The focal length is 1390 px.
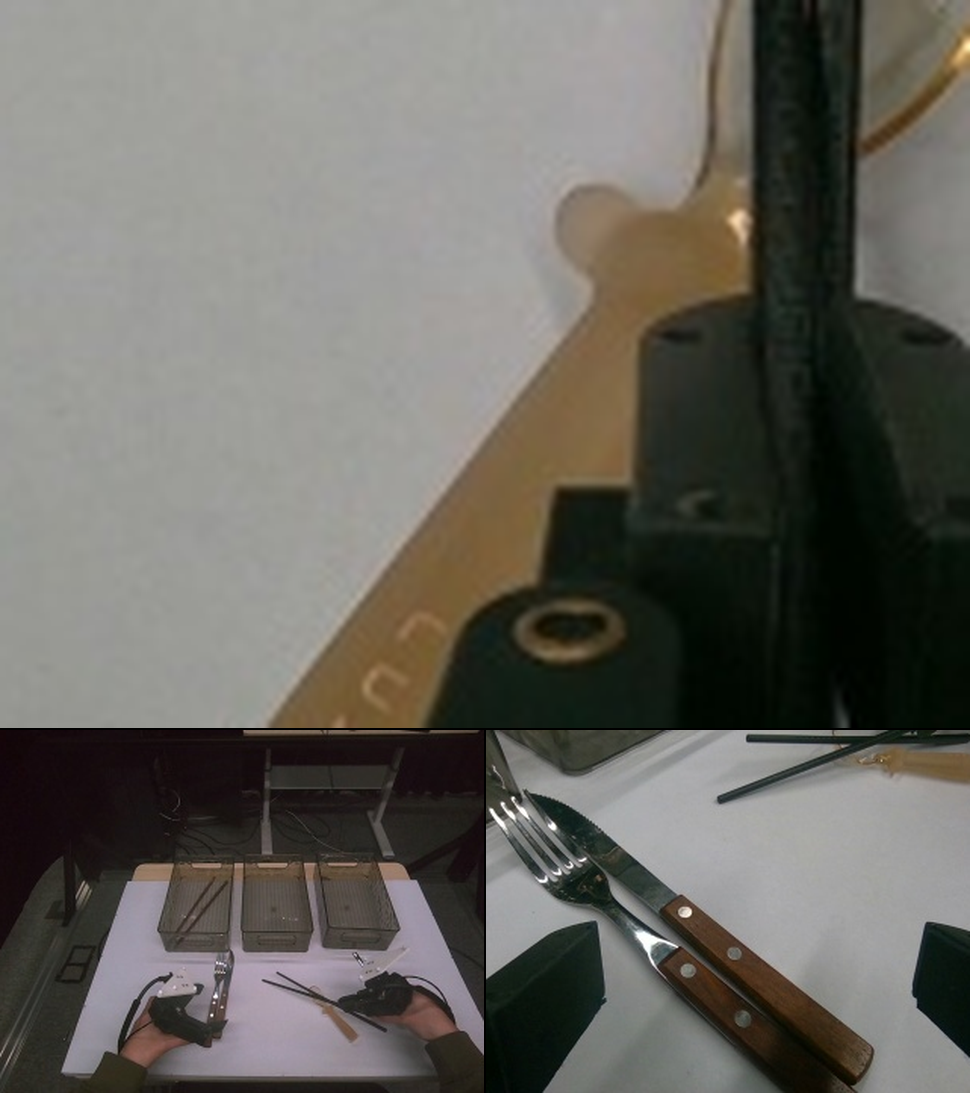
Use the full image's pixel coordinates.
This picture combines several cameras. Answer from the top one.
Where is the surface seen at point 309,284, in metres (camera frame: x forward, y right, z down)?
(0.145, -0.017, -0.008)

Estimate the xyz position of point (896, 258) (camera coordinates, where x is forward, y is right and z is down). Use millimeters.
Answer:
(130, 40, -10)

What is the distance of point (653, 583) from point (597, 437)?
3.8cm

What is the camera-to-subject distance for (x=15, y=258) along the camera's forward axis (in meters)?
0.154

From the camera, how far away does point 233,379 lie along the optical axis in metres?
0.143

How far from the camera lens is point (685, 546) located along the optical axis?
0.075 metres

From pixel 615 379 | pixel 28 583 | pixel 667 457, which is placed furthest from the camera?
pixel 28 583

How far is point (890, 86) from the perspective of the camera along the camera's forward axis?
13.5 centimetres

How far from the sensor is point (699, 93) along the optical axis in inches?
5.52

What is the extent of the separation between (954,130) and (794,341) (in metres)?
0.048

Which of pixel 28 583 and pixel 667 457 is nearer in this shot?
pixel 667 457

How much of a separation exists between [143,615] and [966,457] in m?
0.086

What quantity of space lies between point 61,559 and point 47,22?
63 millimetres

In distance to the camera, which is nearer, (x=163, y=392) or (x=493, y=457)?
(x=493, y=457)

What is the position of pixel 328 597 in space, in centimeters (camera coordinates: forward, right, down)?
(13.3, -1.4, 2.2)

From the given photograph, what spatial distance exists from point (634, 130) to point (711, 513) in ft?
0.232

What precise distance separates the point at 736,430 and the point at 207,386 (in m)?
0.073

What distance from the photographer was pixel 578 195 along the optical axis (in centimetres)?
13.9

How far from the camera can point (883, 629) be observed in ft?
0.248

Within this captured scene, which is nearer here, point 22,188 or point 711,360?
point 711,360

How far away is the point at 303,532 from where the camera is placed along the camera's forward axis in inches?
5.36

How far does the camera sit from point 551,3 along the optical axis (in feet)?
0.486

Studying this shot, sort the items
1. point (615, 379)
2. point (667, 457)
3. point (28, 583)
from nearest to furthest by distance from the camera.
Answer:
point (667, 457) < point (615, 379) < point (28, 583)
